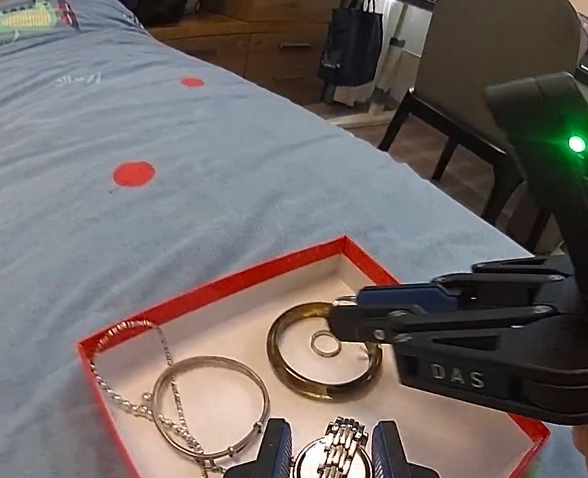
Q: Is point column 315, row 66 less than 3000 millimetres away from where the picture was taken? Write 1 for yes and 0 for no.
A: 1
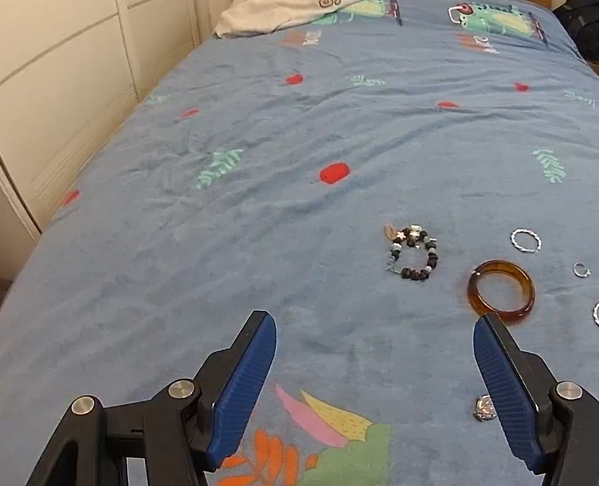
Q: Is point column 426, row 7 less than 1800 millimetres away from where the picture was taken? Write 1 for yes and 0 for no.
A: 1
